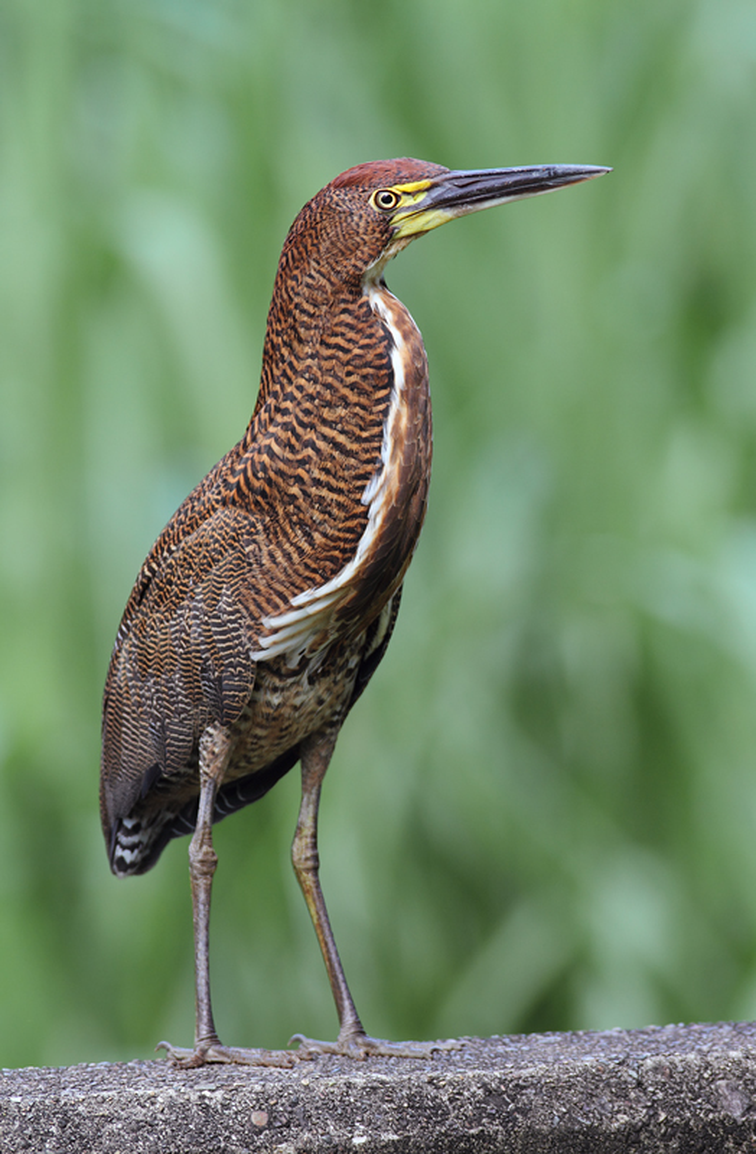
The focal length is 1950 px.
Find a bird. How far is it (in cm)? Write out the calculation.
Position in the image: (287, 561)
Edges: (172, 1059), (403, 157)
Size in pixels = √((403 - 172)² + (1059 - 157)²) = 931 px
Real size ≈ 52.0 cm
Distance = focal length × real size / size in pixels = 1950 × 52.0 / 931 = 108.9 cm
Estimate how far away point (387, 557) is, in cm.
105.4
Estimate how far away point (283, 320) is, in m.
1.104
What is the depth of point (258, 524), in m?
1.085
